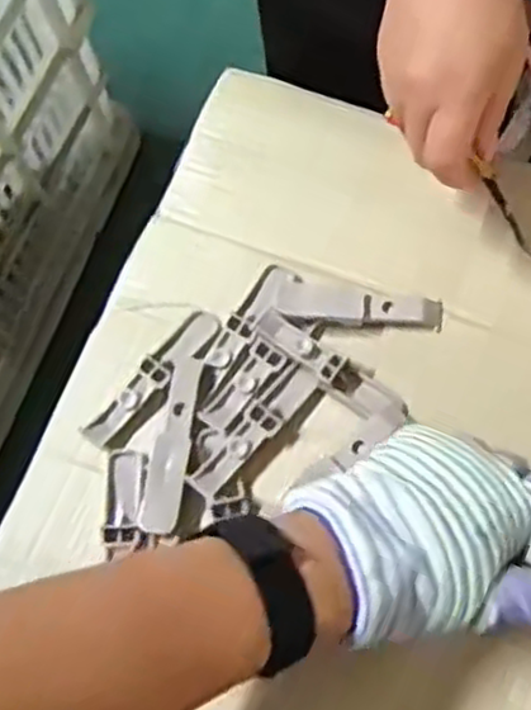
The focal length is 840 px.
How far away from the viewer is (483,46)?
40.5 cm

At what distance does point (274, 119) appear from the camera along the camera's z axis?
22.47 inches

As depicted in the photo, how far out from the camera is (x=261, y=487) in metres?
0.484

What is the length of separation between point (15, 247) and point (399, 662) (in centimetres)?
48.0

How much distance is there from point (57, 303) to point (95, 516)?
1.282 feet

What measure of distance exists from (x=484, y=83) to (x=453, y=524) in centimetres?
22.1

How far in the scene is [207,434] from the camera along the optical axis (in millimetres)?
491

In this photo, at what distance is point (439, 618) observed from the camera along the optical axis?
386mm

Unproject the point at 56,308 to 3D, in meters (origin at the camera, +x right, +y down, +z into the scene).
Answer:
(-0.197, -0.046, 0.833)

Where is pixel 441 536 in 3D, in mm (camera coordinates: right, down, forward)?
(81, 83, 386)

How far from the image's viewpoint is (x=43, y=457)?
496 mm

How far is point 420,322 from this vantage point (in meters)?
0.500

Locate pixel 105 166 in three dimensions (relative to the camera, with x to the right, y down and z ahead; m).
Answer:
(-0.154, -0.186, 0.841)

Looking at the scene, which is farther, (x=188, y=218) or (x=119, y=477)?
(x=188, y=218)

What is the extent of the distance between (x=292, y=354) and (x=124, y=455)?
11.0cm

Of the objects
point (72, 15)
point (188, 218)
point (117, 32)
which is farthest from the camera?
point (117, 32)

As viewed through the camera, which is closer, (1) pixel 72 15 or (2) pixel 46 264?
(1) pixel 72 15

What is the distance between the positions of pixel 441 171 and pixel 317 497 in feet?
0.616

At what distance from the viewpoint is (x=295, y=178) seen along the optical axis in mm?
567

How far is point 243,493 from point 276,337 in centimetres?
9.1

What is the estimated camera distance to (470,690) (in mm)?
445

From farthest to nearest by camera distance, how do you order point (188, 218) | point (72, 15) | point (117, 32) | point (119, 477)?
point (117, 32), point (72, 15), point (188, 218), point (119, 477)

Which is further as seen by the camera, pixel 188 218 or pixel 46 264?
pixel 46 264
